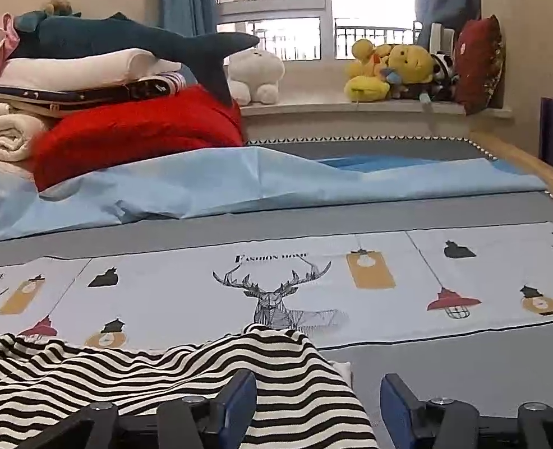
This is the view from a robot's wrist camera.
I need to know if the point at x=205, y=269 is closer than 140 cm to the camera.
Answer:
Yes
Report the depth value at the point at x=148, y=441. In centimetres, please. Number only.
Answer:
7.9
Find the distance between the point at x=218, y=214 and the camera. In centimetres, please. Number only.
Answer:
92.8
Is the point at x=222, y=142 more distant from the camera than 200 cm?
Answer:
No
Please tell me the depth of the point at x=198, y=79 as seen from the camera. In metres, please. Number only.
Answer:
1.178
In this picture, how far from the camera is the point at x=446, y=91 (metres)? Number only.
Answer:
1.526
